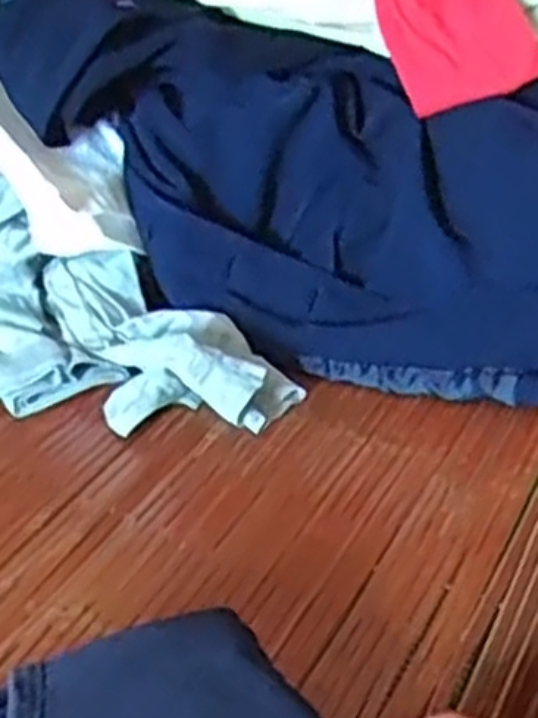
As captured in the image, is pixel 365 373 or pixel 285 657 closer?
pixel 285 657

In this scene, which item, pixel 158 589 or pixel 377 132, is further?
pixel 377 132

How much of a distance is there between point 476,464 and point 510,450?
0.03 m

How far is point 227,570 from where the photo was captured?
593mm

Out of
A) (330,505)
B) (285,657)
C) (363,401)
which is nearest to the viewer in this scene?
(285,657)

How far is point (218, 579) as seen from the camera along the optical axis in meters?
0.59

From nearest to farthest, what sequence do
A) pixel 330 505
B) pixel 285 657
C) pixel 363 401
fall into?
pixel 285 657
pixel 330 505
pixel 363 401

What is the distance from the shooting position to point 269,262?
781 millimetres

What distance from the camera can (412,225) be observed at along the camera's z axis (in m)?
0.76

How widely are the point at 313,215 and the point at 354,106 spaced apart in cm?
9.2

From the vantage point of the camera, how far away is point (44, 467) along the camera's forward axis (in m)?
0.69

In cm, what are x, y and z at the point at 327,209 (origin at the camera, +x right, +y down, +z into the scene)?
(4.6, -11.7, 78.8)

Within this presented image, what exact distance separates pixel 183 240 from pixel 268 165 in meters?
0.09

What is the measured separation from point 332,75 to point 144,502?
14.70 inches

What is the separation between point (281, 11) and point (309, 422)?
0.33 m

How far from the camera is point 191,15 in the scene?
2.580 ft

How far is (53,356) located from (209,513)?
0.640 ft

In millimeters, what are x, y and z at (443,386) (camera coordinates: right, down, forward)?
(124, 20, 704)

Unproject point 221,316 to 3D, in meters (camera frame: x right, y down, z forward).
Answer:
(-0.036, -0.031, 0.752)

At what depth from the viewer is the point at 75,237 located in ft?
2.49

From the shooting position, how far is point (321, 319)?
0.76 metres

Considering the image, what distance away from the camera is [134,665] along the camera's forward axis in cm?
47.1

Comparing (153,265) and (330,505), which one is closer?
(330,505)
